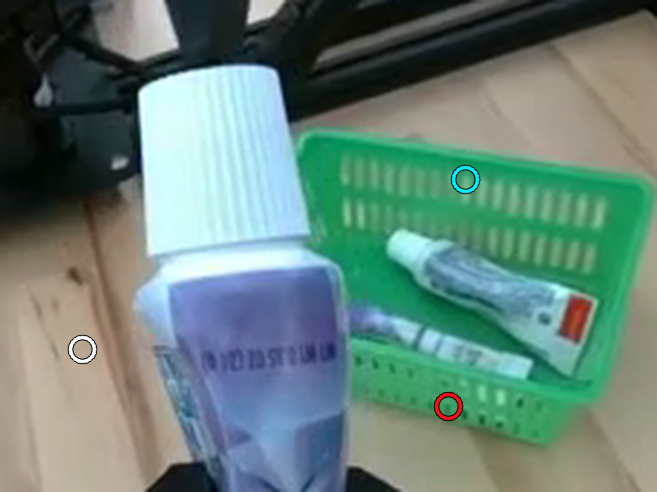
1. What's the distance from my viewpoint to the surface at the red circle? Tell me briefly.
About 15.1 inches.
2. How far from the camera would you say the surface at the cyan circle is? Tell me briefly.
I'd say 16.9 inches.
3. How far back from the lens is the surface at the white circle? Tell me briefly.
I'd say 17.4 inches.
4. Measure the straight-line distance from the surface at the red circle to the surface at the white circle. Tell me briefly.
Roughly 7.0 inches in a straight line.
